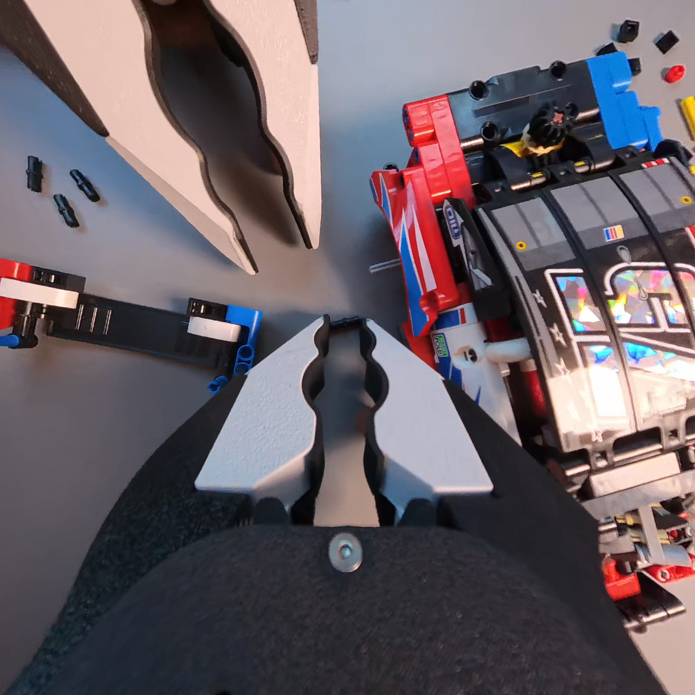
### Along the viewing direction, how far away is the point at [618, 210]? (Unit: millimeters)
around 95 millimeters

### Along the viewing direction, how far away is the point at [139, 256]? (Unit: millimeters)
around 152 millimeters

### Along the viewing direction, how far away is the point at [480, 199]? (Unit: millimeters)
around 108 millimeters

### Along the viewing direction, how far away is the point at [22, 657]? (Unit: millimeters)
around 148 millimeters

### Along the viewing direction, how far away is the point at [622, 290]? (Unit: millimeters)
around 90 millimeters

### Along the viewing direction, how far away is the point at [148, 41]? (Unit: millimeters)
around 86 millimeters

